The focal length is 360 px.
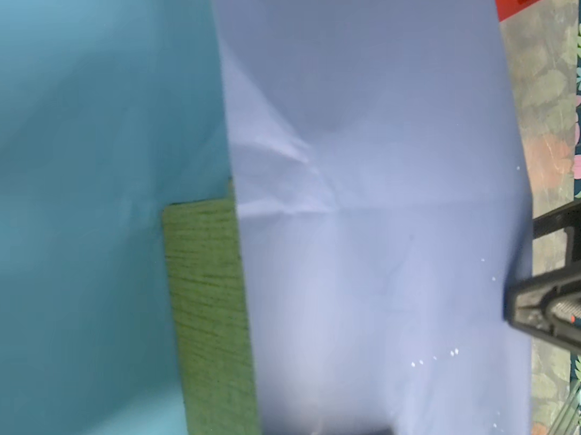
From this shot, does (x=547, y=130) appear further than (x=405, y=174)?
Yes

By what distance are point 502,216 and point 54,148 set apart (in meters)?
0.14

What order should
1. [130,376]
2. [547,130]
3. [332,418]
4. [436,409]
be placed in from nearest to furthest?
1. [332,418]
2. [436,409]
3. [130,376]
4. [547,130]

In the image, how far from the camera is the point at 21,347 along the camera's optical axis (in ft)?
0.33

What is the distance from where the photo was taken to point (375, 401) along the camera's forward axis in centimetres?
7.5

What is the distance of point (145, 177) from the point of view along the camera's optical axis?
0.406 feet

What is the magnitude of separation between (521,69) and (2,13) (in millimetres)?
403

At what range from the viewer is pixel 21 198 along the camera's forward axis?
10.4 centimetres

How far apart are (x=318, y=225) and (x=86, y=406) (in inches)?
3.72

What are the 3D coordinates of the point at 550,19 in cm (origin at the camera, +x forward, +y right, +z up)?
(42.0, 31.2, 22.0)

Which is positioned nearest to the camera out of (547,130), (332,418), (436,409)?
(332,418)

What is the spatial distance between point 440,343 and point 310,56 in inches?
2.89

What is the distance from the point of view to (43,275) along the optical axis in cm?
10.6

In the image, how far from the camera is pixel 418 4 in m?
0.09

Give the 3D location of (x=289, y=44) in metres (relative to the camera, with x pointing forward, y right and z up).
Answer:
(0.067, 0.000, 0.028)

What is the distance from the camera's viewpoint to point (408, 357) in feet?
0.27

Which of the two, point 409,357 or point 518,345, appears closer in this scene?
point 409,357

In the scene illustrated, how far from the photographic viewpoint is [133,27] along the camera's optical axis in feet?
0.41

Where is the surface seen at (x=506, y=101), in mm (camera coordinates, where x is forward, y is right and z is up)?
(132, 83, 41)

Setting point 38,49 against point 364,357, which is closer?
point 364,357

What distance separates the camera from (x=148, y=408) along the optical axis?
0.12m

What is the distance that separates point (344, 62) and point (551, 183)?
1.596 feet

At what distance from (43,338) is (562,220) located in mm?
247
